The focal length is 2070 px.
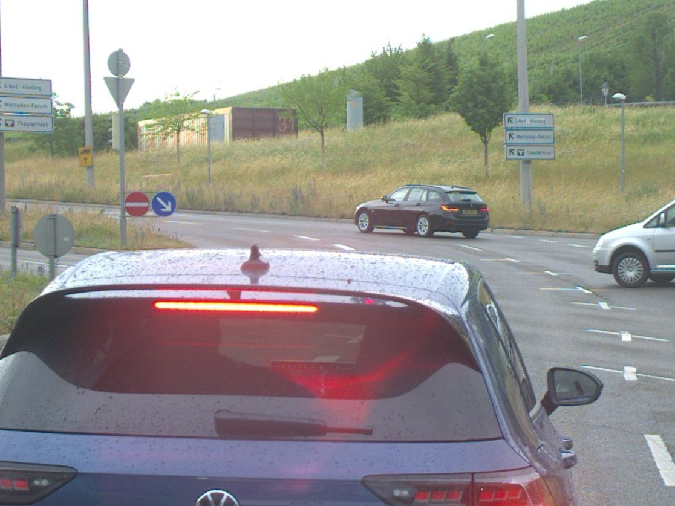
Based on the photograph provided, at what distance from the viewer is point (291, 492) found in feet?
15.3

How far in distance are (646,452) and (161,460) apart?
386 inches

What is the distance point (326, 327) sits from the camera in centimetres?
499

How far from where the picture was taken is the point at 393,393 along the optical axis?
190 inches

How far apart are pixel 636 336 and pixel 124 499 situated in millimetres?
20993

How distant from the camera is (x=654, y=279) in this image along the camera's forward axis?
35082 mm

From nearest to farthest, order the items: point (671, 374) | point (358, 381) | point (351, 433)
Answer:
point (351, 433) → point (358, 381) → point (671, 374)

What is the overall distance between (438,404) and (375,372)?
17 centimetres

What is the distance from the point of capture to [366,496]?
467cm

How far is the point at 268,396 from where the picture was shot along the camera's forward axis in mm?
4902

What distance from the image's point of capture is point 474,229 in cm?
5729

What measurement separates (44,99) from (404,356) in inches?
2152

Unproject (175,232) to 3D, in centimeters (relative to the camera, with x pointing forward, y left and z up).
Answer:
(5336, 418, 53)

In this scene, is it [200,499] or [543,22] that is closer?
[200,499]

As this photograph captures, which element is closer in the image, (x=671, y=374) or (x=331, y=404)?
(x=331, y=404)

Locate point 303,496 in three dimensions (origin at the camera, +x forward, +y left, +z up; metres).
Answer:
(4.66, 0.08, -0.54)

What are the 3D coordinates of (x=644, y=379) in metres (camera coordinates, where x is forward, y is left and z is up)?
(19.77, -2.93, -1.20)

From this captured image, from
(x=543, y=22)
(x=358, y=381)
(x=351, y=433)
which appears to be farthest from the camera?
(x=543, y=22)

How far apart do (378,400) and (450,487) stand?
0.92ft

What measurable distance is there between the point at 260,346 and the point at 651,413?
1249 cm

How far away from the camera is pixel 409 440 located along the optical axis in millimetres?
4722

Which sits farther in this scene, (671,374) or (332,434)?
(671,374)

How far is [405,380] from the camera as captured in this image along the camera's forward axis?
16.1ft
